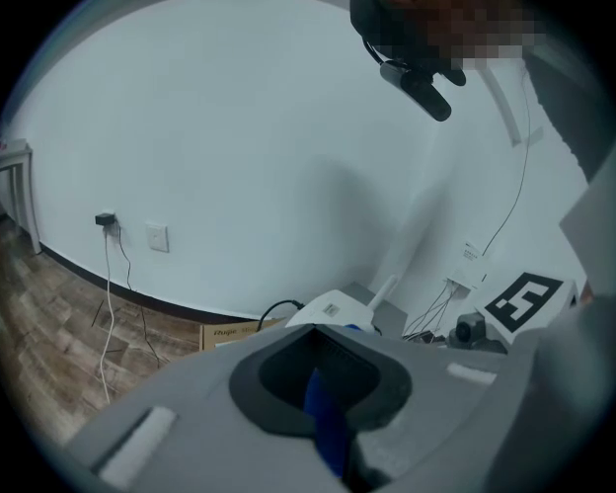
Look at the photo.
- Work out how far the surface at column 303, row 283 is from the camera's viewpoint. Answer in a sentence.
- The depth of the surface at column 303, row 283 is 0.545 meters.
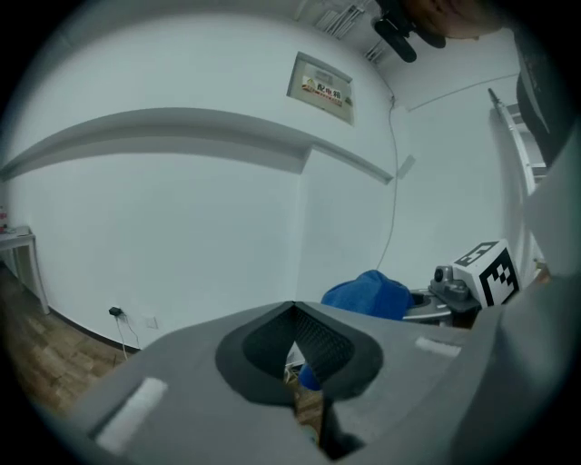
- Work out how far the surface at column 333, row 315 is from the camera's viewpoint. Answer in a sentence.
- The depth of the surface at column 333, row 315 is 0.079 meters.
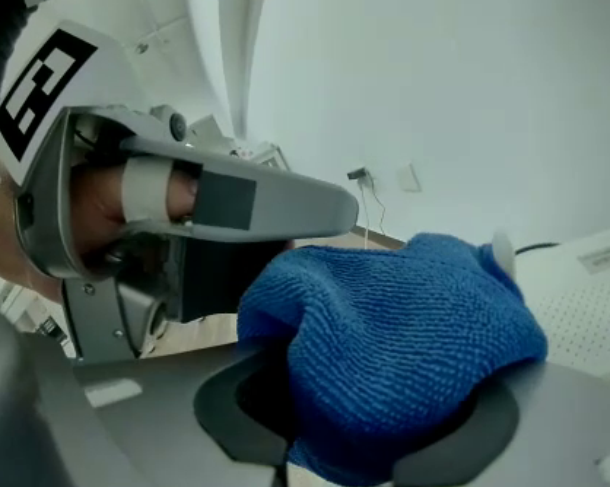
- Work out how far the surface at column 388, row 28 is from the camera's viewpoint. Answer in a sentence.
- The depth of the surface at column 388, row 28 is 0.337 meters.
